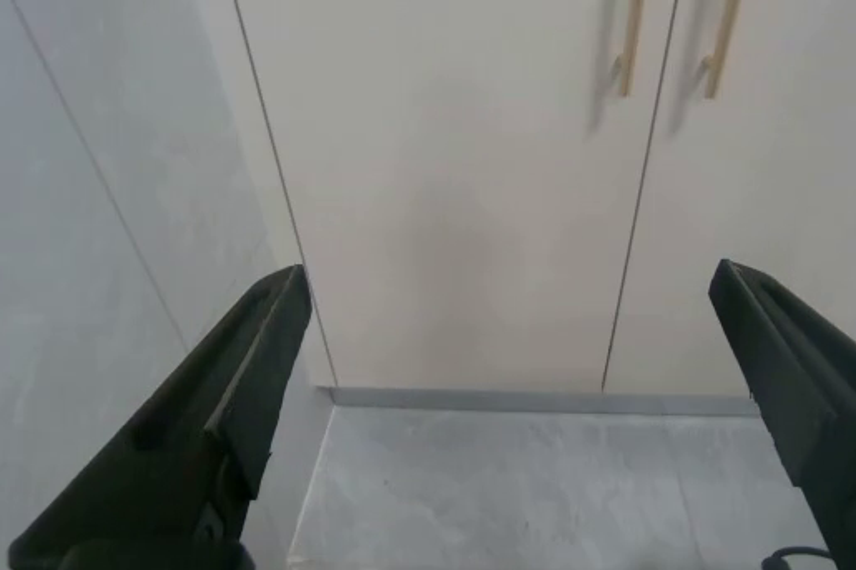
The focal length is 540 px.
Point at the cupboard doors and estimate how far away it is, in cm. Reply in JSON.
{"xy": [459, 200], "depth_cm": 64.2}
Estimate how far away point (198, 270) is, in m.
0.528
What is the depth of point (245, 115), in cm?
57.1
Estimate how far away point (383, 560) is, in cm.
75.9
